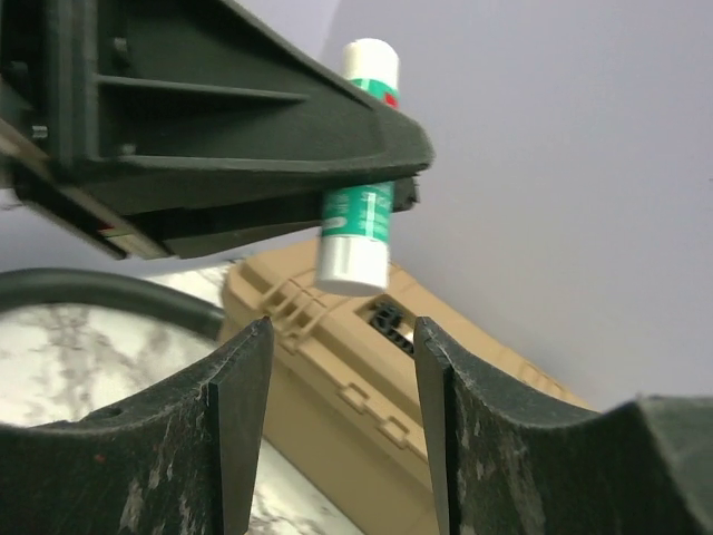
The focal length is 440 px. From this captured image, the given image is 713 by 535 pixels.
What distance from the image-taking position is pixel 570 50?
0.527m

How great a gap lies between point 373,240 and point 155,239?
0.213 ft

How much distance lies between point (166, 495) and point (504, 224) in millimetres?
587

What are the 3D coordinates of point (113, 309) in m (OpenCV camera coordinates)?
(-0.348, 0.054, 0.610)

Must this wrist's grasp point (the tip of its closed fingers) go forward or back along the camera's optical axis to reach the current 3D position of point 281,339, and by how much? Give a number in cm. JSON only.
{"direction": "forward", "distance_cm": 29.6}

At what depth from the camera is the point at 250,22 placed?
112 mm

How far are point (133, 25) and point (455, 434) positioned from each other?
127 mm

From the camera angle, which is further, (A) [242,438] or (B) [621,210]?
(B) [621,210]

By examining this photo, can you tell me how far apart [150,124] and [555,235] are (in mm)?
547

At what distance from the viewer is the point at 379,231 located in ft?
0.378

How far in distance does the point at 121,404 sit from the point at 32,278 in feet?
1.948

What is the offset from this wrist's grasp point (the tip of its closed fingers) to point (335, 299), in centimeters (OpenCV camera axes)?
(-2.0, 1.1, 32.3)

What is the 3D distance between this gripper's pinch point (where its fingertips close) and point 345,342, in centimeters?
29.1

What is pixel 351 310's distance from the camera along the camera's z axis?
47.1cm

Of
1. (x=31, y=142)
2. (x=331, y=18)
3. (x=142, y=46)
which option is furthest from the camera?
(x=331, y=18)

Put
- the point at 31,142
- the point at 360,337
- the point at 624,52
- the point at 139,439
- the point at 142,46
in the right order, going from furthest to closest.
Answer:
the point at 624,52
the point at 360,337
the point at 142,46
the point at 31,142
the point at 139,439

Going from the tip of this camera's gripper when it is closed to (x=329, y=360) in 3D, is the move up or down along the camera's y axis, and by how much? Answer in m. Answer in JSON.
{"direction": "down", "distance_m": 0.070}

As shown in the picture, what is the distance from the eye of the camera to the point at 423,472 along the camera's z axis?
398 millimetres

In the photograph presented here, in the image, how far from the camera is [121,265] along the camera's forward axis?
684 millimetres

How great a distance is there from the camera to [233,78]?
113 mm

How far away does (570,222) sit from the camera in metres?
0.549

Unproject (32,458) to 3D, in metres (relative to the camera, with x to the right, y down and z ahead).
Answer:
(-0.033, 0.019, 0.044)

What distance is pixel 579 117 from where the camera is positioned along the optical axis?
0.530 metres

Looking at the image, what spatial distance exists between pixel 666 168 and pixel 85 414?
70.5 cm

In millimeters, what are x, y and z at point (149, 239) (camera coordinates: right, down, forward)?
(-61, -9, 125)

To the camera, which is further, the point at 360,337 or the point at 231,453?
the point at 360,337

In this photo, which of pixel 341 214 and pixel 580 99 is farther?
pixel 580 99
